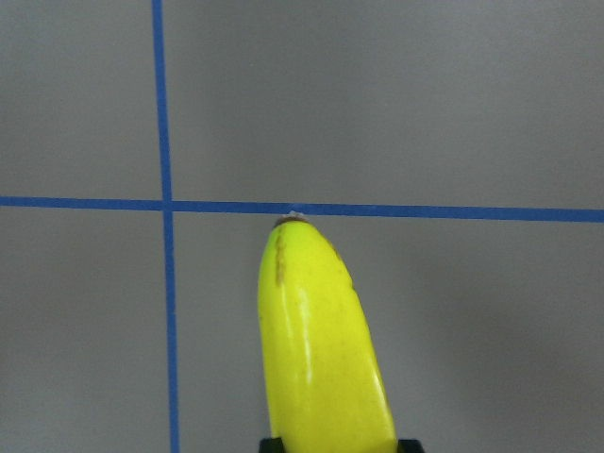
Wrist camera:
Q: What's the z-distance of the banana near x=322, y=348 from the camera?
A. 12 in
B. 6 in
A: B.
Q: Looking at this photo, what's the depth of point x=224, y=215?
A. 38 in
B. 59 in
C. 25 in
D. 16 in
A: D.
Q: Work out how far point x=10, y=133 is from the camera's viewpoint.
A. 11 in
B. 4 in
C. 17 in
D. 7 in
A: C.
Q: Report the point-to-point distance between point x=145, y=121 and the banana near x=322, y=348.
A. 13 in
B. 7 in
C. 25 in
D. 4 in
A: A.
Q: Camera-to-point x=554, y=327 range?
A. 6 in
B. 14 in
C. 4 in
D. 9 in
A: B.
